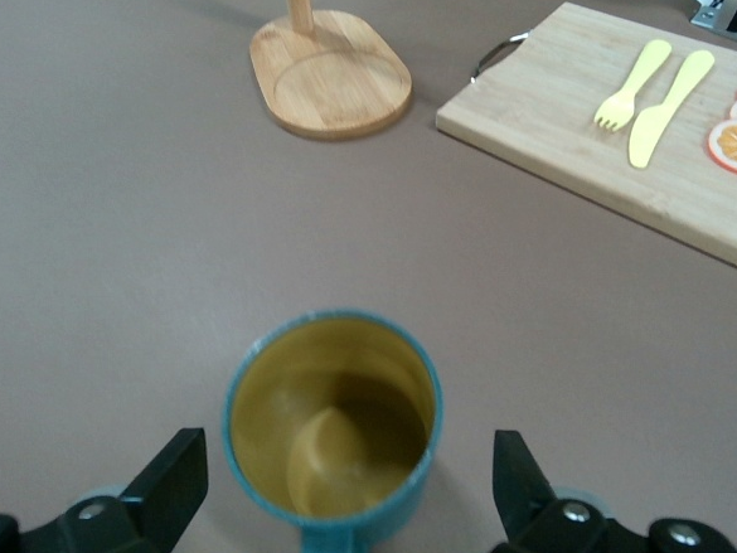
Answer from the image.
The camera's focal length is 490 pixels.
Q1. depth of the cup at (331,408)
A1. 26.3 cm

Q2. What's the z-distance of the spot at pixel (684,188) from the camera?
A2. 34.1 cm

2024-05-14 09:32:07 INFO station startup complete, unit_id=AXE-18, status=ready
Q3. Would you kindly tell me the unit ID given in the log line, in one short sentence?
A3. The unit ID is AXE-18.

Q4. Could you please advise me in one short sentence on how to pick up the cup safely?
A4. Please grip it gently and keep it upright as you lift it.

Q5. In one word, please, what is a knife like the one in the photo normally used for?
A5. Cutting

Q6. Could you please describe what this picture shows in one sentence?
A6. A blue cup with a yellowish inside sits between two black gripper fingers on a grey-brown surface, with a wooden stand and a wooden board holding a pale yellow fork and knife farther back.

